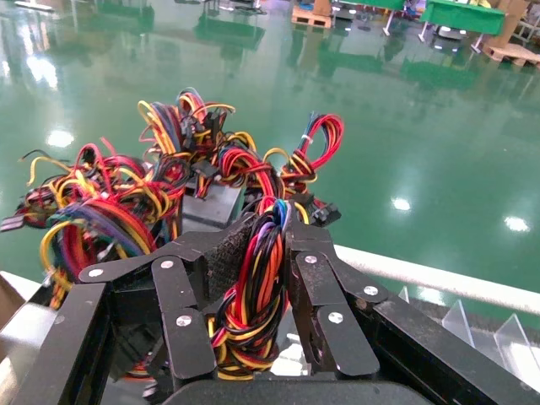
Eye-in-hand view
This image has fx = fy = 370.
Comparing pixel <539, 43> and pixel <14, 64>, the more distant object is pixel <539, 43>.
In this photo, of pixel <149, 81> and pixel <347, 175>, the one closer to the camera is pixel <347, 175>.
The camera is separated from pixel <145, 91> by 3.01m.
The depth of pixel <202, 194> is 0.38m.
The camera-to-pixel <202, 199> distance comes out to 0.38m.
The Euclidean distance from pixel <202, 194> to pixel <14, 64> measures 3.56m.
